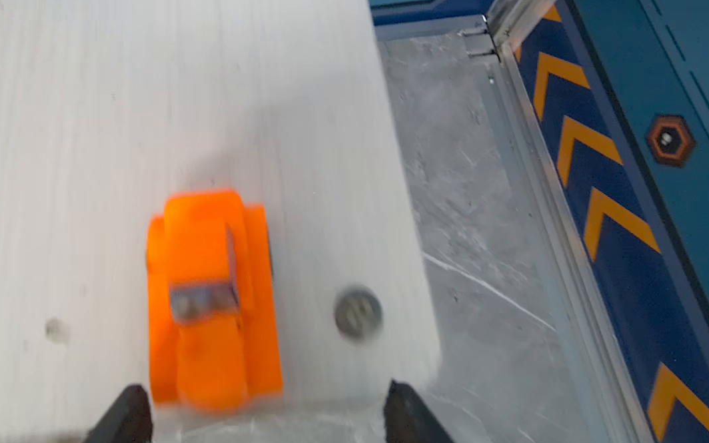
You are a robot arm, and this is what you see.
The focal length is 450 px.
* **depth reading for the spot at (5, 131) (centimetres):** 12
* **depth diff the spot at (644, 288) - the corner screw cap @ (358, 311) (centimetres):** 39
* **depth to the spot at (64, 75) (centimetres):** 12
